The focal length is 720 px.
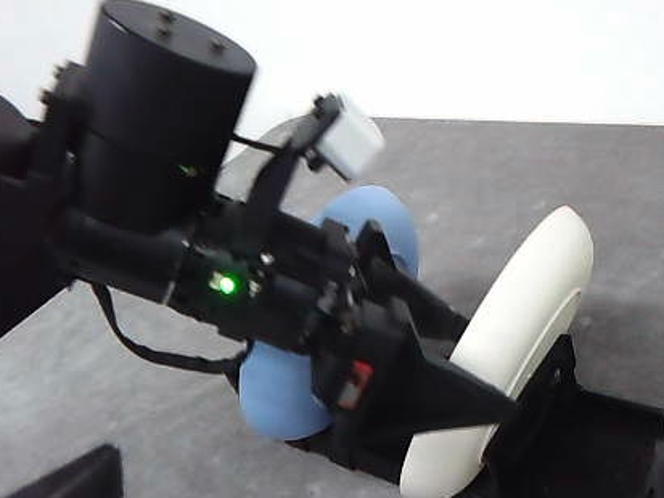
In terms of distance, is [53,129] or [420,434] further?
[420,434]

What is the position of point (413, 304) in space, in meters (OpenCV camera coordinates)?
(0.046, 0.031, 0.402)

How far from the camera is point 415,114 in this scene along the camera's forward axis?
3.258 feet

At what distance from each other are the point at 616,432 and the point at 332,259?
259mm

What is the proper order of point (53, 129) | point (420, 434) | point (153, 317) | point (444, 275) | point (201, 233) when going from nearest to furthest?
point (53, 129) < point (201, 233) < point (420, 434) < point (444, 275) < point (153, 317)

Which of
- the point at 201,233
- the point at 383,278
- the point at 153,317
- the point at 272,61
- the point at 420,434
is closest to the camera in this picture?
the point at 201,233

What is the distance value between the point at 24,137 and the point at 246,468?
0.352m

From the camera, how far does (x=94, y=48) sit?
28.8 cm

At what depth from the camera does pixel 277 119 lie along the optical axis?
120.8cm

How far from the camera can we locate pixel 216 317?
0.335 m

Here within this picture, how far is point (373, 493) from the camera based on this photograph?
20.18 inches

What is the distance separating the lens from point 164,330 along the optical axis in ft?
2.629

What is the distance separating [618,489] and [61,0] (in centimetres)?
130.7

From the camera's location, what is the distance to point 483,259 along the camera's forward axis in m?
0.690

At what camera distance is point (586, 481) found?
1.474 ft

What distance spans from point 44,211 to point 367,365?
15.0 centimetres

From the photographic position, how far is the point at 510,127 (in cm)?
88.0

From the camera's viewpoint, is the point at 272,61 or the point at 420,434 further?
the point at 272,61

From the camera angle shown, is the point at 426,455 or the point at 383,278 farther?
the point at 383,278

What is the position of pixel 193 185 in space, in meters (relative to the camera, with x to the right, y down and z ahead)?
(-0.058, -0.027, 0.315)

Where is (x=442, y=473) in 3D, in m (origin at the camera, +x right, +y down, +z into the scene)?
(0.059, 0.119, 0.378)

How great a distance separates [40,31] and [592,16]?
1.162 meters

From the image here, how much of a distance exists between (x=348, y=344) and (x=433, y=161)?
58.8 cm
